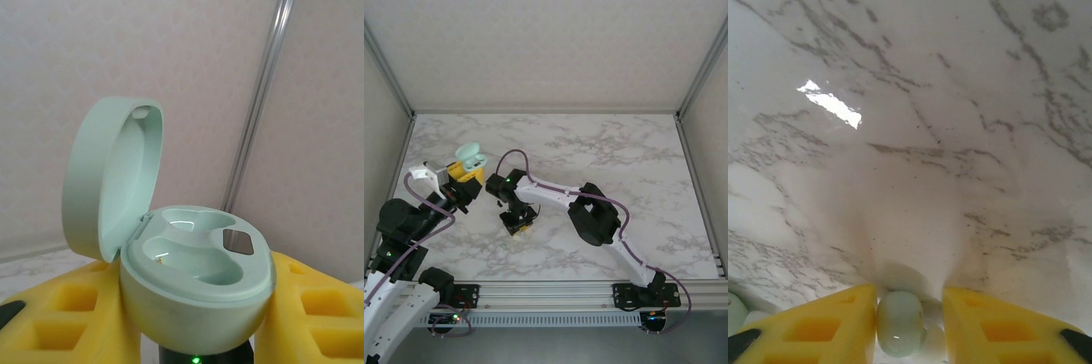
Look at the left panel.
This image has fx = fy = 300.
So how far away from us is the case at pixel column 196, row 266 in this picture? Answer: approx. 7.6 cm
The surface at column 223, row 112 or the surface at column 141, row 46: which one is nearer the camera? Answer: the surface at column 141, row 46
How far is the surface at column 136, row 184 from where the picture was taken? Answer: approx. 10.5 cm
Compute the norm of the vector from the surface at column 250, row 94 to the case at pixel column 196, row 266. Answer: approx. 93.8 cm
The surface at column 149, row 105 or the surface at column 250, row 94, farther from camera? Answer: the surface at column 250, row 94
How far apart, point to point, are the surface at column 149, row 105 and the surface at column 60, row 179? Answer: approx. 62.7 cm
